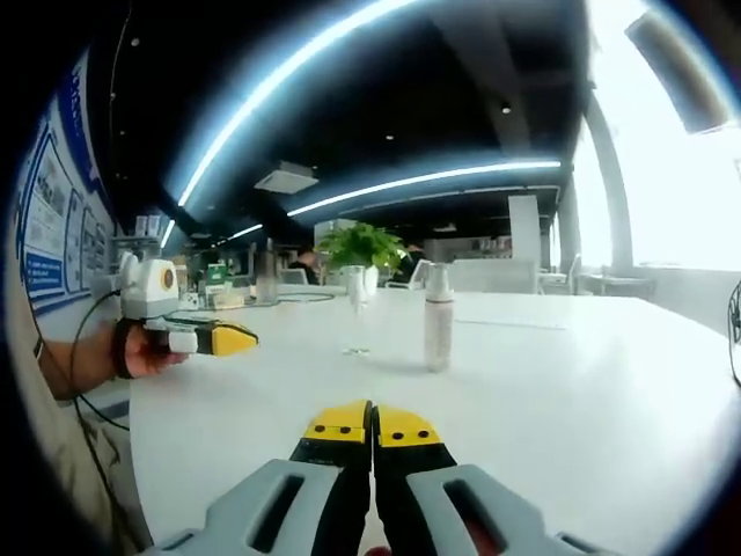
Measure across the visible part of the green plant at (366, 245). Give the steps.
True size ≈ 34.7 cm
Endpoints: (320, 243), (402, 248)
Size in pixels = √((402 - 320)² + (248 - 243)²) = 82 px
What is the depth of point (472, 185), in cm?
414.5
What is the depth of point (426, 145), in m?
2.971
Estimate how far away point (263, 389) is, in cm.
21.5
